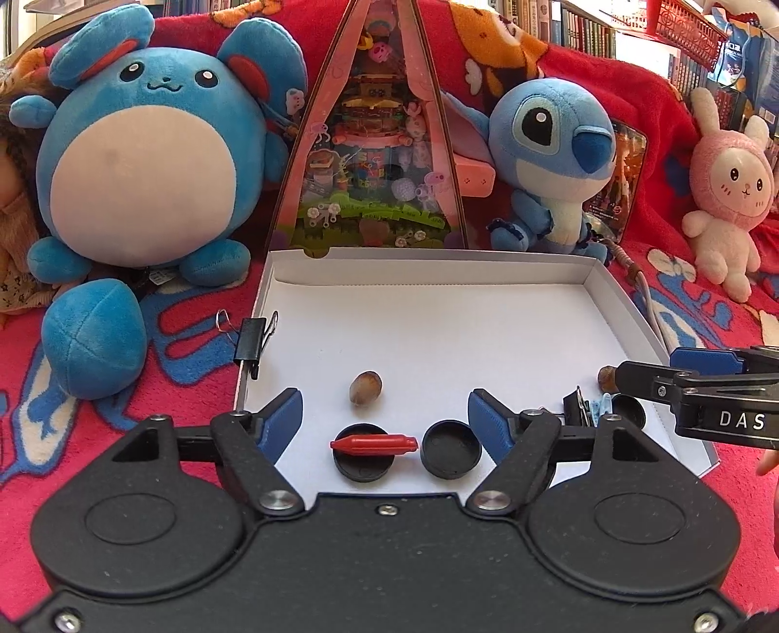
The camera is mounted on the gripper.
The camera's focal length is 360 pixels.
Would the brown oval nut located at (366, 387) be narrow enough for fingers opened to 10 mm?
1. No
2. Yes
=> 1.
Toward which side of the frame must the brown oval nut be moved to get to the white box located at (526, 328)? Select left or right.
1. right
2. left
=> 1.
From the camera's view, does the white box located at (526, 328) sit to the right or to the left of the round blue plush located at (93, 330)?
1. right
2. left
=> 1.
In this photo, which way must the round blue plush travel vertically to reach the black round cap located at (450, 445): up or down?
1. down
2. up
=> 1.
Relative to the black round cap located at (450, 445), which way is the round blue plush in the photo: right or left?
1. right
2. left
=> 2.
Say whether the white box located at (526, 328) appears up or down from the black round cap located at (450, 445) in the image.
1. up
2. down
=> 1.
